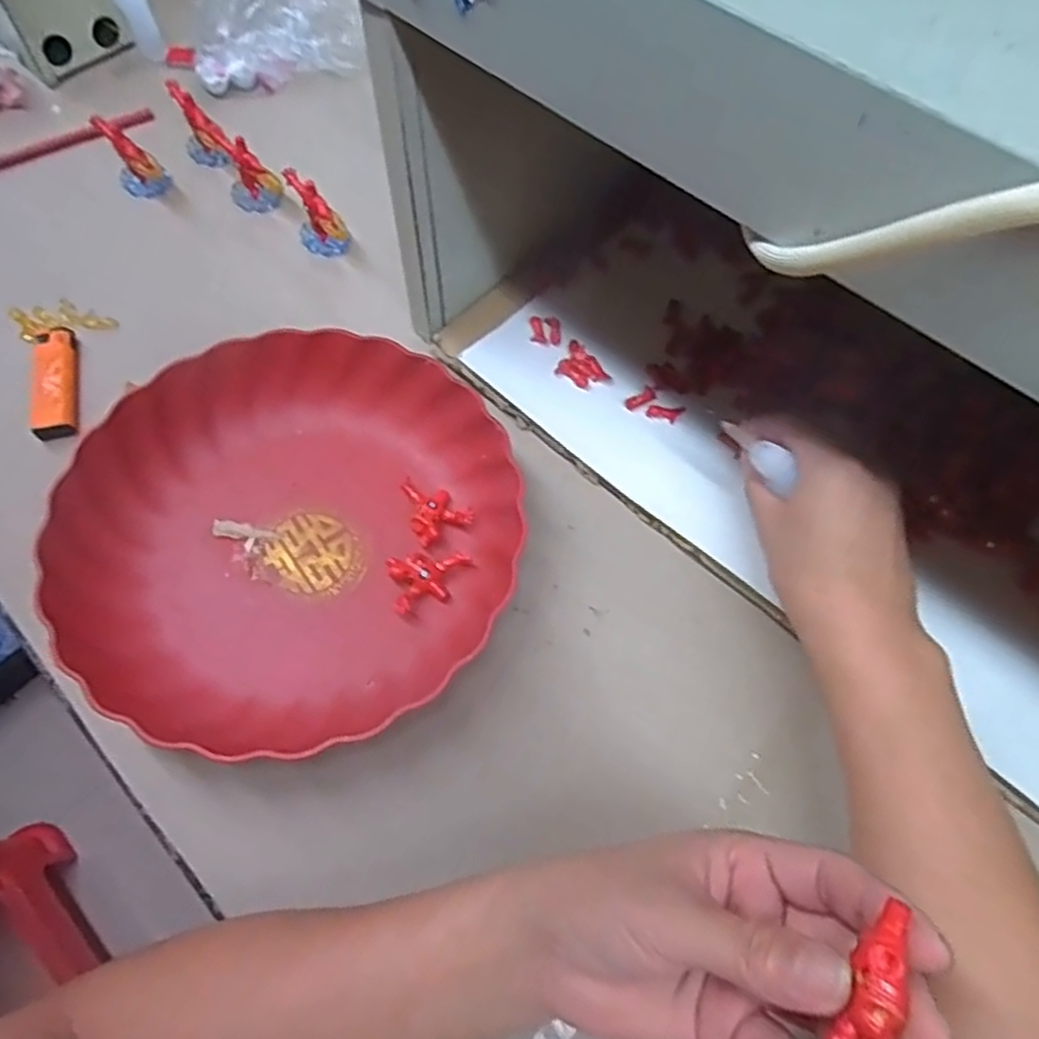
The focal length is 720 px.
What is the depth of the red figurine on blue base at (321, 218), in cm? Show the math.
Edges: (285, 167), (337, 256)
Physical size: about 7.4 cm
Size in pixels = sqrt((337 - 285)^2 + (256 - 167)^2) = 103 px
Distance from the camera = focal length * physical size / size in pixels = 720 * 7.4 / 103 = 51.7 cm
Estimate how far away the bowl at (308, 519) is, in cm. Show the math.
Edges: (37, 542), (525, 542)
Physical size: about 27.6 cm
Size in pixels = 525 - 37 = 488 px
Distance from the camera = focal length * physical size / size in pixels = 720 * 27.6 / 488 = 40.7 cm
